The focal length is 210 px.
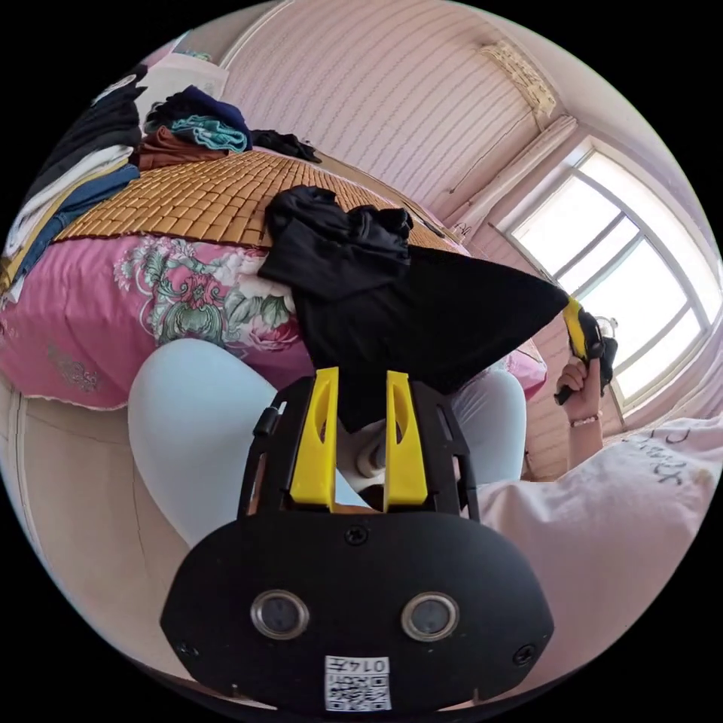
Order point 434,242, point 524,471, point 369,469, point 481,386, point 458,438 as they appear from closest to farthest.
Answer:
point 458,438 < point 481,386 < point 369,469 < point 434,242 < point 524,471

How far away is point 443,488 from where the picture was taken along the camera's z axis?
0.062 m

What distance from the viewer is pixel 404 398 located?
0.323ft

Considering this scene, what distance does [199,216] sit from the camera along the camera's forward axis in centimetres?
18.8

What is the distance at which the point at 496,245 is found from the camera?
1637 millimetres

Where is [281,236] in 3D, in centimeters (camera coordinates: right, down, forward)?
(-10.5, -16.8, 22.8)

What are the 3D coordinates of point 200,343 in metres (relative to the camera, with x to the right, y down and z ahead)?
(-0.164, -0.026, 0.176)

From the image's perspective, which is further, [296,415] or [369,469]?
[369,469]

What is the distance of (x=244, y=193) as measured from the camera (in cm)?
26.6

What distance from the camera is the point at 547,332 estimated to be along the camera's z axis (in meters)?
1.316

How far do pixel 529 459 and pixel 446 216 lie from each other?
2.556m

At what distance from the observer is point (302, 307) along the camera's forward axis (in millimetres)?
225

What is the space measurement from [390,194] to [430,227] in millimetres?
394

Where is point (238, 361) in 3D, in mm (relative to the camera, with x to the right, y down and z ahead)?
(-127, -8, 193)

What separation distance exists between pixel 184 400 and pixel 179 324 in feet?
0.261

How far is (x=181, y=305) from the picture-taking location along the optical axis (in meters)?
0.159

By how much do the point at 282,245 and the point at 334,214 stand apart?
171 mm

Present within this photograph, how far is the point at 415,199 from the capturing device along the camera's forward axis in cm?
170.0

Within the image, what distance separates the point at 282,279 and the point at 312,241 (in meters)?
0.097

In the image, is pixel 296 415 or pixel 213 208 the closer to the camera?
pixel 296 415

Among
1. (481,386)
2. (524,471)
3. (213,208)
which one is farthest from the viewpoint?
(524,471)

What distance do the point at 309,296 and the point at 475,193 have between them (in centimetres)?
257.6

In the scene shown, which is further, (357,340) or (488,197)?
(488,197)
